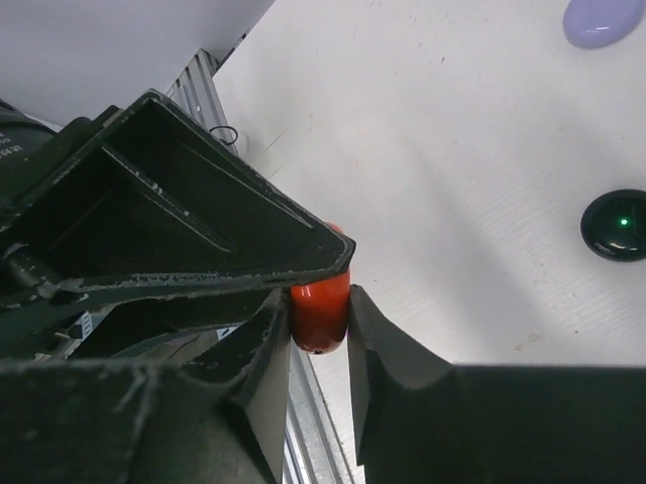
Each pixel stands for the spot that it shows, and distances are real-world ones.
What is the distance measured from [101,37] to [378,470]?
730mm

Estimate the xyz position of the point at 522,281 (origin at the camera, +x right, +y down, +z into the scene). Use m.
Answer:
(0.152, 0.029, 0.301)

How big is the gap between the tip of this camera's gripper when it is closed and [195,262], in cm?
5.0

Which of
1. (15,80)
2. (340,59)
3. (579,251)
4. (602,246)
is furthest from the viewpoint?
(15,80)

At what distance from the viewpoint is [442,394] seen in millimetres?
43

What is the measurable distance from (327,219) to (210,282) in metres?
0.320

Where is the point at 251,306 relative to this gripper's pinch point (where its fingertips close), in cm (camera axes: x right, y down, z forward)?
(-3.0, 0.9, 2.2)

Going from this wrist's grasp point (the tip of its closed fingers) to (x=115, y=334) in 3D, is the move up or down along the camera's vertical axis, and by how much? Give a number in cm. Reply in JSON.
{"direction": "down", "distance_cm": 2.0}

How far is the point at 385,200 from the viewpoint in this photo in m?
0.390

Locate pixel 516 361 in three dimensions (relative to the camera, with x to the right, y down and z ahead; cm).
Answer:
(14.4, 8.8, 29.4)

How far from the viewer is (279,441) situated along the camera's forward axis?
0.110 m

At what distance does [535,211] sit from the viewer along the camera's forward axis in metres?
0.304

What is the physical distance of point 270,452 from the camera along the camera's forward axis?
0.092m

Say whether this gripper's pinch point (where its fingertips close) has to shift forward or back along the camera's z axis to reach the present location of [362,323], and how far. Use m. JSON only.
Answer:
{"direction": "back", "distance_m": 0.045}

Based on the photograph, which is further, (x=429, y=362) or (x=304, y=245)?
(x=304, y=245)

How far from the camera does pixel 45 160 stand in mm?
123

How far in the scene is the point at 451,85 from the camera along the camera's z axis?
14.44 inches

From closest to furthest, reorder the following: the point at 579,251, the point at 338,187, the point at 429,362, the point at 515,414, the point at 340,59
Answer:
1. the point at 515,414
2. the point at 429,362
3. the point at 579,251
4. the point at 338,187
5. the point at 340,59

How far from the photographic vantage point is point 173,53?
664 millimetres

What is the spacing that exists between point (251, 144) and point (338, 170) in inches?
6.44

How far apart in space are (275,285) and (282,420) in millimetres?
42

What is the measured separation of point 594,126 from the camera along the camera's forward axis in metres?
0.290

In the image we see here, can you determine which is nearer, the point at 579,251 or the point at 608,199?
the point at 608,199

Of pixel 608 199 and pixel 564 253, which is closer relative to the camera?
pixel 608 199

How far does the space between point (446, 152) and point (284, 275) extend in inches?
11.26

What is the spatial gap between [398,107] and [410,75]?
35 mm

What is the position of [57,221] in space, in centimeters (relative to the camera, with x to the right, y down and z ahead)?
(-7.8, -0.7, 11.4)
